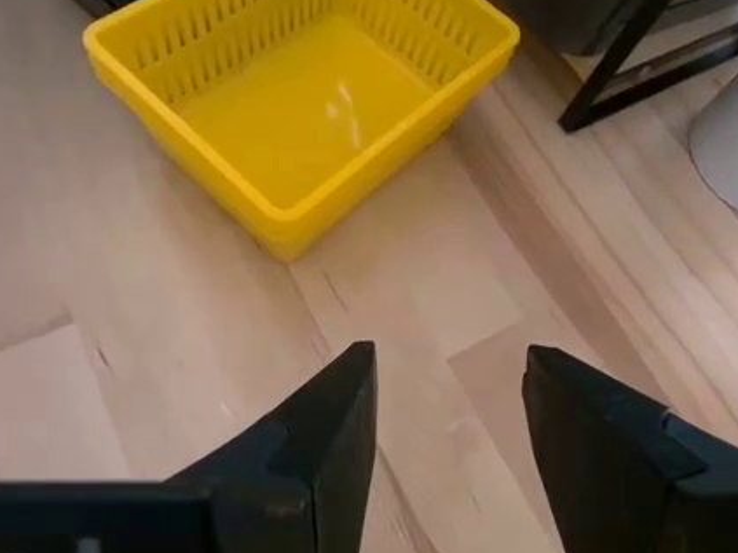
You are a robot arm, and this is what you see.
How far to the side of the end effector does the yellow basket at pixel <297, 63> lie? Something like 71 mm left.
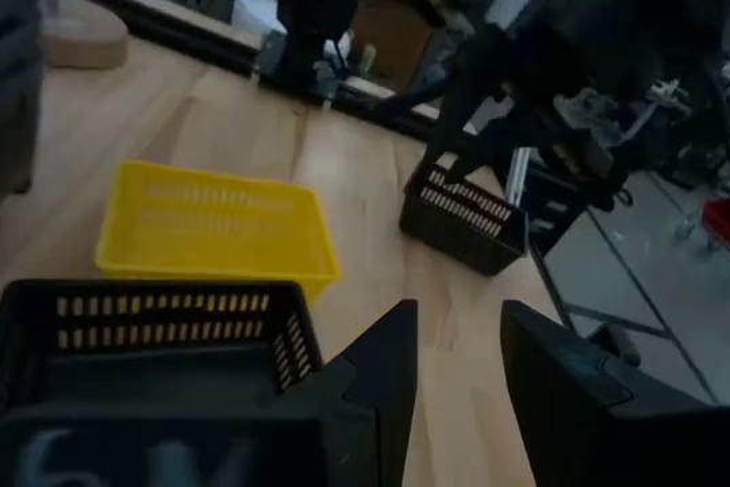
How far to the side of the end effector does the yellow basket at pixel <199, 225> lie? Something like 205 mm left.
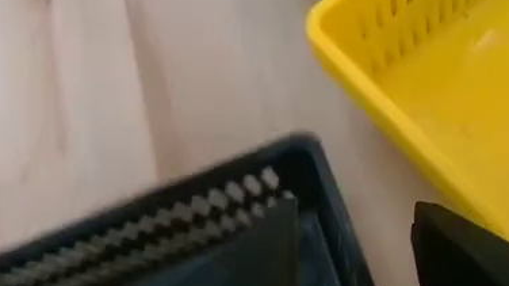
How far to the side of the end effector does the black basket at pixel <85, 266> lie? Something like 106 mm left.
